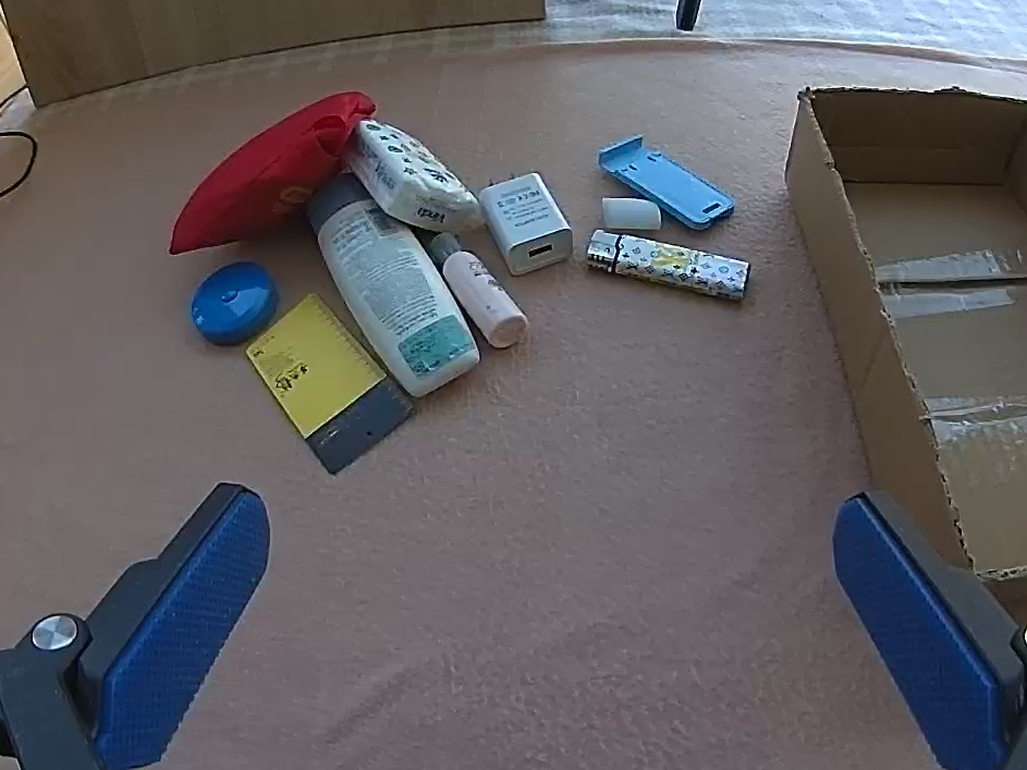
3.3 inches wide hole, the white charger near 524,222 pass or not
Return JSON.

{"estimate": true}

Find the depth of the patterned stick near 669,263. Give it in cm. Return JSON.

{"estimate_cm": 32.7}

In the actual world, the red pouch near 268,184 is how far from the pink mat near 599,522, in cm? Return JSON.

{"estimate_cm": 23.1}

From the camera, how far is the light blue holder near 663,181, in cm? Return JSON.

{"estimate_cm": 36.7}

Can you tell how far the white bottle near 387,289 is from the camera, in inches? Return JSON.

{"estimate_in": 12.2}

